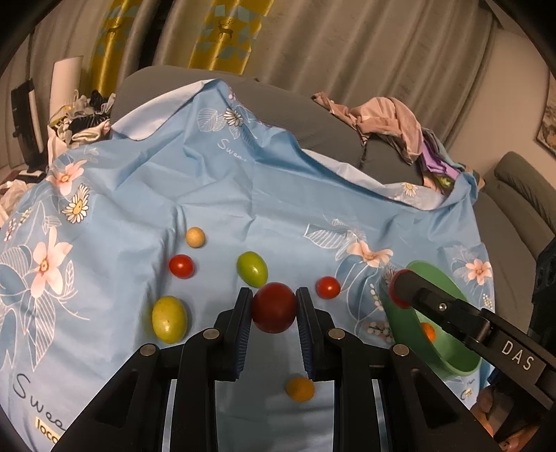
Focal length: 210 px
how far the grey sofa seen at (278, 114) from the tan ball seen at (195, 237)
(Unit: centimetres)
It's about 40.8 cm.
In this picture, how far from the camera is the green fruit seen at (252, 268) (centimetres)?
About 24.1 cm from the camera.
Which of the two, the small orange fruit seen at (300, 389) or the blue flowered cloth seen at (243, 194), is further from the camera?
The blue flowered cloth lies farther out.
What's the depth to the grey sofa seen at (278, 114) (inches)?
Somewhere near 19.2 in.
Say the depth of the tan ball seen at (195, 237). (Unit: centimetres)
Somewhere near 25.2 cm.
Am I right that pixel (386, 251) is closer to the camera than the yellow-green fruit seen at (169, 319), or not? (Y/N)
N.
